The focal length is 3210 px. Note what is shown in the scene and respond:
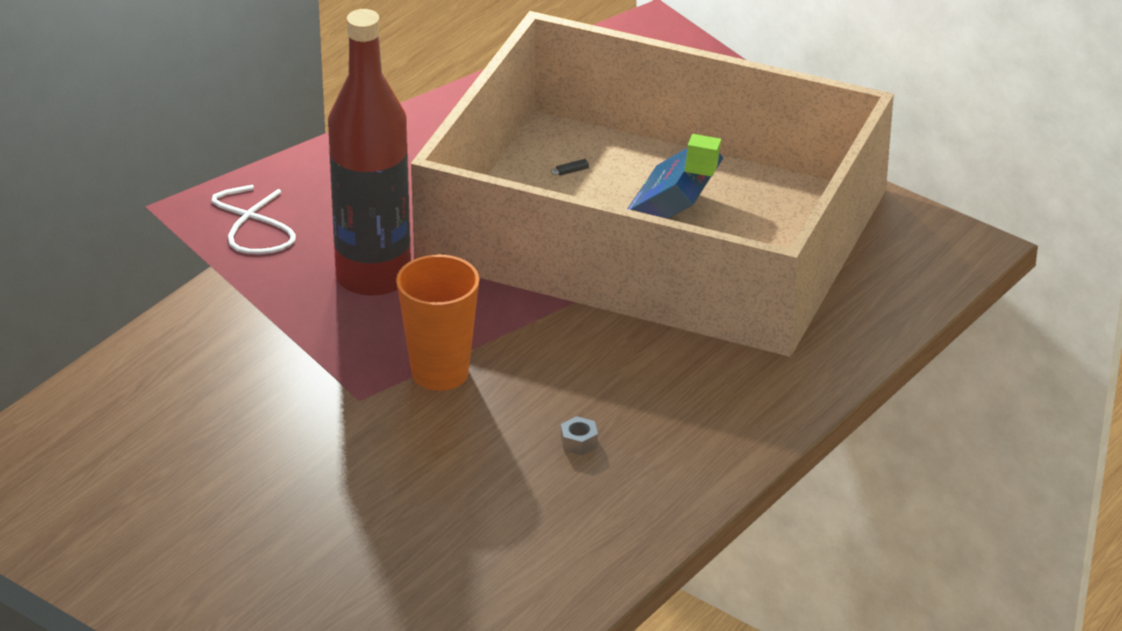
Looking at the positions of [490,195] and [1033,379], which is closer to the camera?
[490,195]

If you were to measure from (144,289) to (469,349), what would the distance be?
793mm

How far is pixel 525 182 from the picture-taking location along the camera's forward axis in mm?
3326

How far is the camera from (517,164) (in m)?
3.35

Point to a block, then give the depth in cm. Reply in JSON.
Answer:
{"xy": [702, 155], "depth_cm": 320.5}

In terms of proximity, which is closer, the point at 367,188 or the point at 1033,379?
the point at 367,188

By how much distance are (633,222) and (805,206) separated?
28.0 centimetres

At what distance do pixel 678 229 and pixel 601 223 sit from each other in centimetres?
8.1

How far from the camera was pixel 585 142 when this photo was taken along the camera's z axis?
338.4 centimetres

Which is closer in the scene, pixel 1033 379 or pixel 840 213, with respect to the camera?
pixel 840 213

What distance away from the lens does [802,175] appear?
3337 mm

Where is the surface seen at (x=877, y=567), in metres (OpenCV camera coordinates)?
(0.388, 0.309, 3.936)

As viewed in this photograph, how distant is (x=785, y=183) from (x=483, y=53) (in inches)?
76.29

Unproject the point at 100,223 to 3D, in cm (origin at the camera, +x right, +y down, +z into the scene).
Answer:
(-51.9, -10.4, 361.8)

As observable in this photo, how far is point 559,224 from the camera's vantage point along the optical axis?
3121 millimetres

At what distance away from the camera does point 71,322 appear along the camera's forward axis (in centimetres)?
364.6

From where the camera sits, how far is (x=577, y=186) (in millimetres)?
3321

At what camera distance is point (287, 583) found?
112.12 inches
